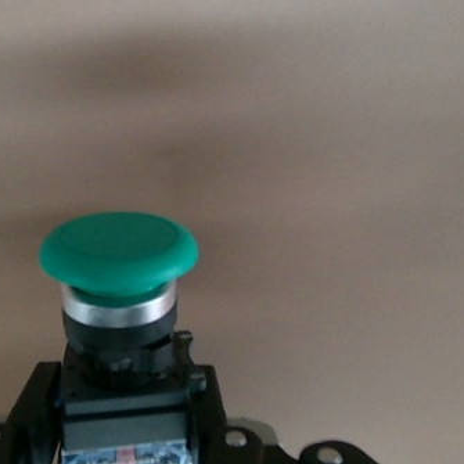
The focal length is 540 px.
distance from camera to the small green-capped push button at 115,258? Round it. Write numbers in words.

Five inches.

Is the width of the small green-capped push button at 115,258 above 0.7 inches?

Yes.

